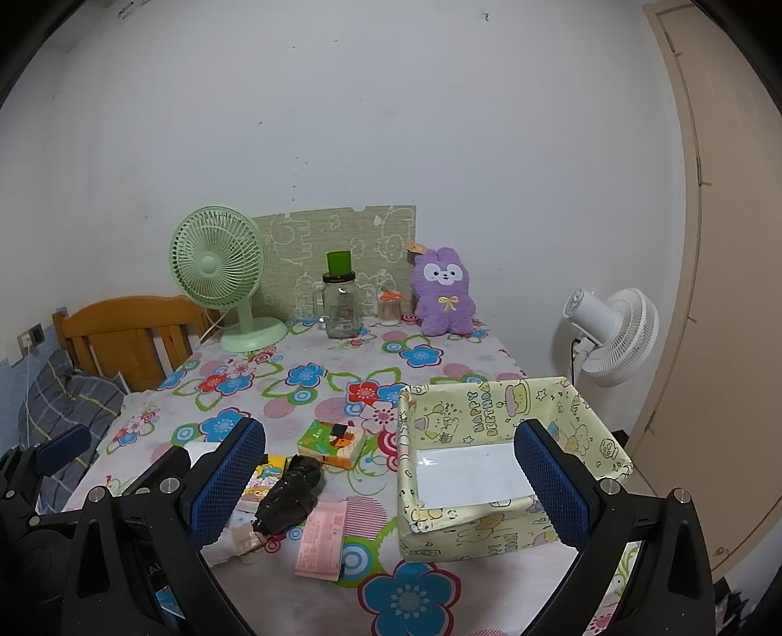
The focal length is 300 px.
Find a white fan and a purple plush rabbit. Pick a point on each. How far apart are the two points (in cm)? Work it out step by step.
White fan: pixel (620, 328), depth ≈ 62.4 cm
Purple plush rabbit: pixel (441, 279), depth ≈ 67.1 cm
Offset across the image ≈ 50.5 cm
Depth offset = 67.1 - 62.4 = 4.7 cm
Total distance = √(offset across the image² + depth offset²) = √(50.5² + 4.7²) = 50.7 cm
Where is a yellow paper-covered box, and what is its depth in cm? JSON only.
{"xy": [465, 414], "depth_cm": 31.8}
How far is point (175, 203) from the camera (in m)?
0.64
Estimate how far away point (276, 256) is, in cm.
73.5
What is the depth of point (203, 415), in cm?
41.7
